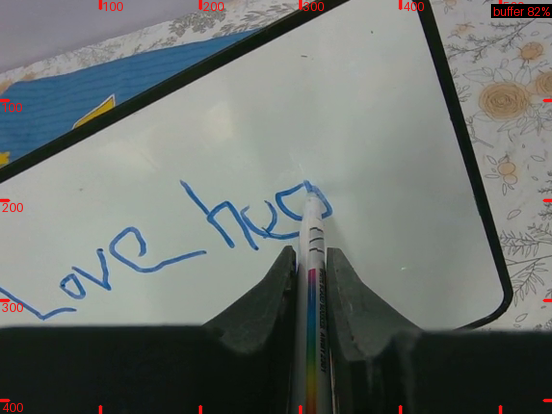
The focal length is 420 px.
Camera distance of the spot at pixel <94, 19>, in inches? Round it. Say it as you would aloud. twenty-two inches
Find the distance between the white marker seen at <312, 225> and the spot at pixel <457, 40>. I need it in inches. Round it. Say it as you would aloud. twelve inches
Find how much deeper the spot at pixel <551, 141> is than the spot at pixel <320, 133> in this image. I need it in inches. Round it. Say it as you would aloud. five inches
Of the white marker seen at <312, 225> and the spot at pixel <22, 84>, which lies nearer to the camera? the white marker seen at <312, 225>
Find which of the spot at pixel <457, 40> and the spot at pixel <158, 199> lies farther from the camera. the spot at pixel <457, 40>
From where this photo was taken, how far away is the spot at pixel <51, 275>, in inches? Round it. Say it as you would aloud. nine inches
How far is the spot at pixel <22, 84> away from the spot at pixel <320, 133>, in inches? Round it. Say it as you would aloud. twenty-one inches
